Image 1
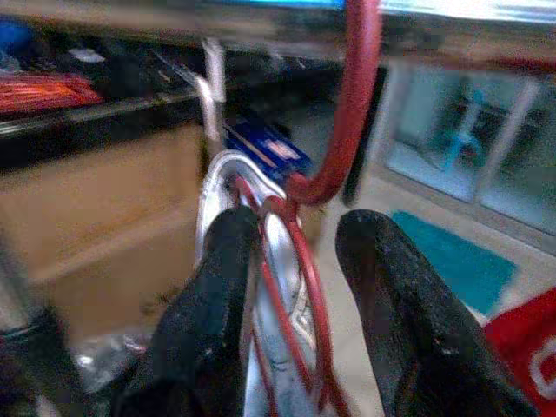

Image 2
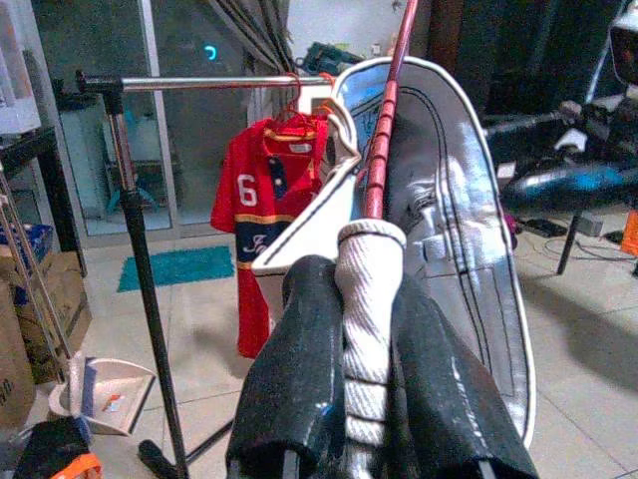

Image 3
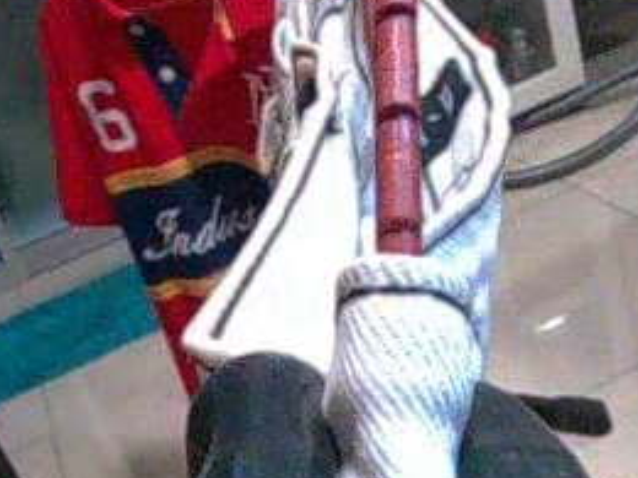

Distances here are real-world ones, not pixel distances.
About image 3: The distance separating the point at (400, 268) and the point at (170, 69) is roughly 94 centimeters.
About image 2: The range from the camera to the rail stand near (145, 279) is 74 centimeters.
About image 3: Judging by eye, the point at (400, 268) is 9 centimeters from the camera.
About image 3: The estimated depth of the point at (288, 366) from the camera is 9 centimeters.
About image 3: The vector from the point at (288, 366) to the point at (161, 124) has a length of 93 centimeters.
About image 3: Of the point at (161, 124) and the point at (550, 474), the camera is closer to the point at (550, 474).
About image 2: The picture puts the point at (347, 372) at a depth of 7 centimeters.
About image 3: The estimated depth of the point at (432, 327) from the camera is 8 centimeters.
